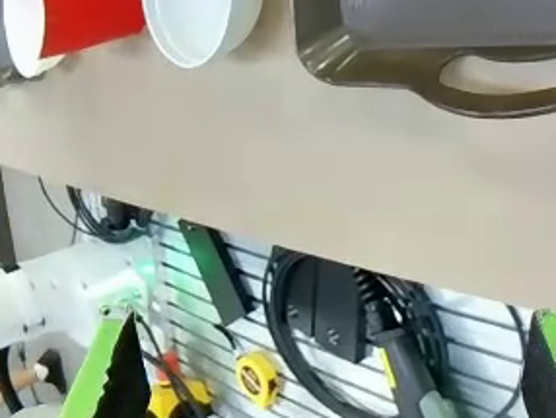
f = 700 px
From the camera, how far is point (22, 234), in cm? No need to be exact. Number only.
401
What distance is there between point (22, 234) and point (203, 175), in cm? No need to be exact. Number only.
373
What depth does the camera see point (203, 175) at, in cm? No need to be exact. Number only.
59
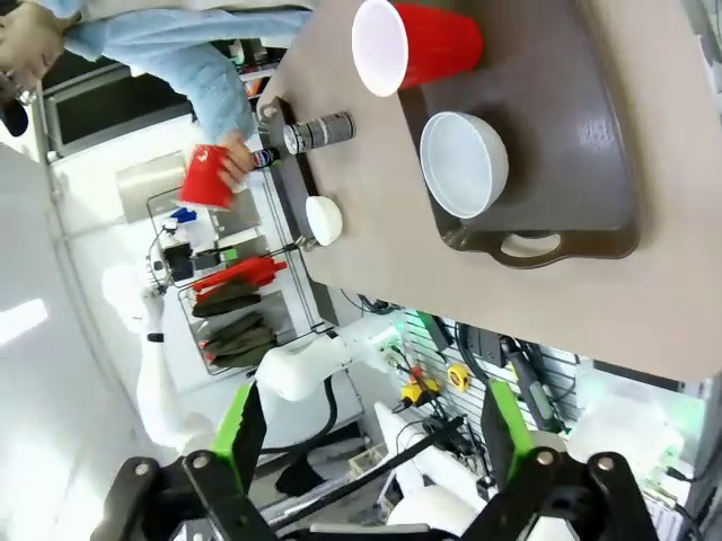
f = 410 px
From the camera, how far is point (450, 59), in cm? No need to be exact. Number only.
34
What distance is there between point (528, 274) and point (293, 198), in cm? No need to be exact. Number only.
83
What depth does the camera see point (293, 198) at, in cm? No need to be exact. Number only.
115
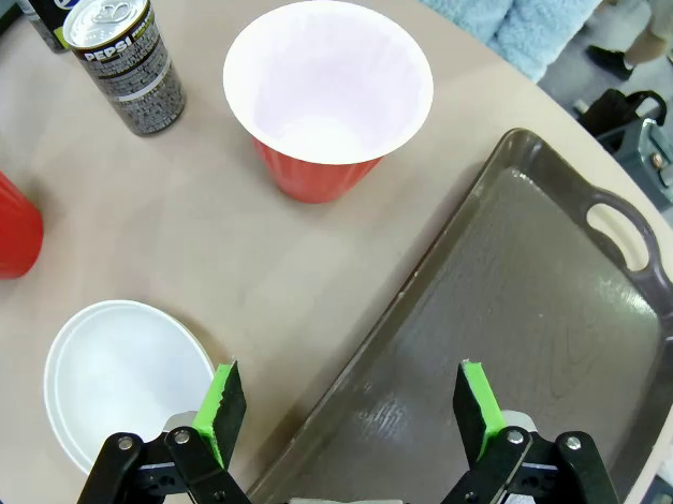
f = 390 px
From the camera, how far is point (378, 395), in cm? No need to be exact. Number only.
24
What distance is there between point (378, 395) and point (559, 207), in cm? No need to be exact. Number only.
20
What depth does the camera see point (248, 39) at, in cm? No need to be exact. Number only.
16
